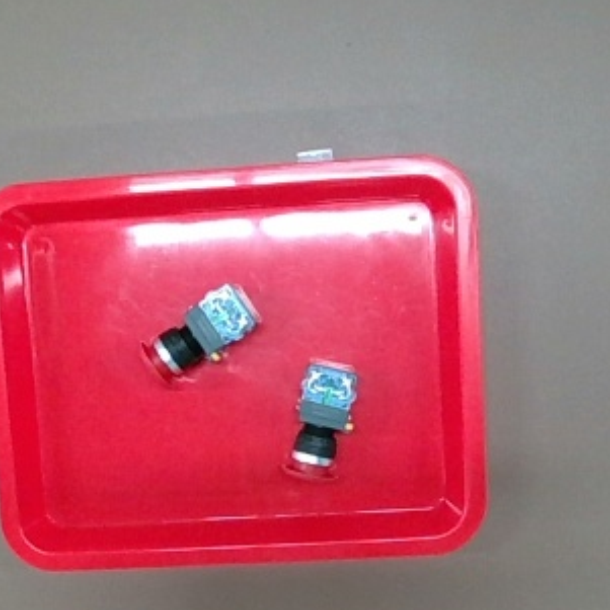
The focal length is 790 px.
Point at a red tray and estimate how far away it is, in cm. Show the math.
Location: (130, 467)
Edge pixels: (223, 170), (241, 559)
Span in pixels = sqrt((241 - 223)^2 + (559 - 170)^2) = 389 px
Actual span ≈ 26.1 cm
Distance from the camera = focal length * actual span / span in pixels = 790 * 26.1 / 389 = 53.0 cm
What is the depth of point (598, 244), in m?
0.531
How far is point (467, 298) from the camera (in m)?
0.514
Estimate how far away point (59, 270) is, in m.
0.549
